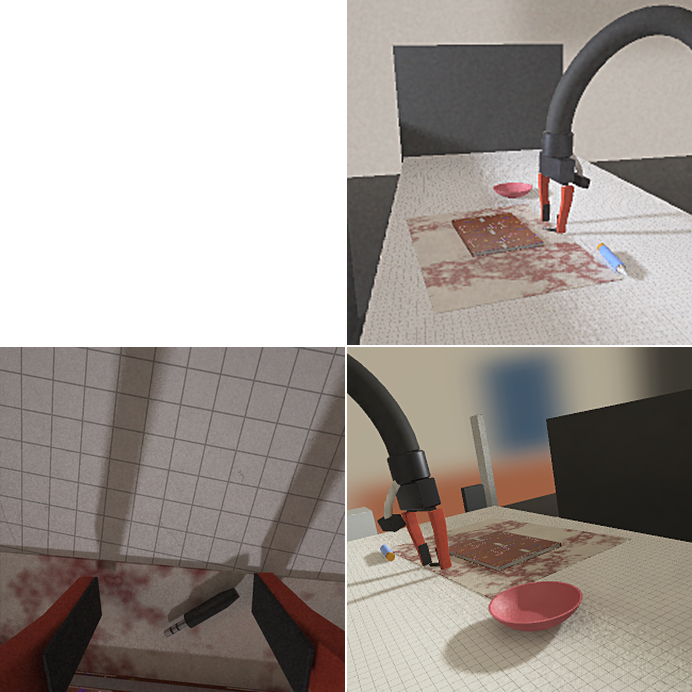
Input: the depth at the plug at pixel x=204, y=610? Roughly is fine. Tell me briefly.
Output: Looking through the camera, the plug at pixel x=204, y=610 is about 0.10 m away.
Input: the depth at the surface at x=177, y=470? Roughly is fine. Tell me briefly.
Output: Looking through the camera, the surface at x=177, y=470 is about 0.09 m away.
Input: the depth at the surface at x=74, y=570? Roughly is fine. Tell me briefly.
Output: Looking through the camera, the surface at x=74, y=570 is about 0.11 m away.
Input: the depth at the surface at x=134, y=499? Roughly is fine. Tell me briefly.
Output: Looking through the camera, the surface at x=134, y=499 is about 0.10 m away.
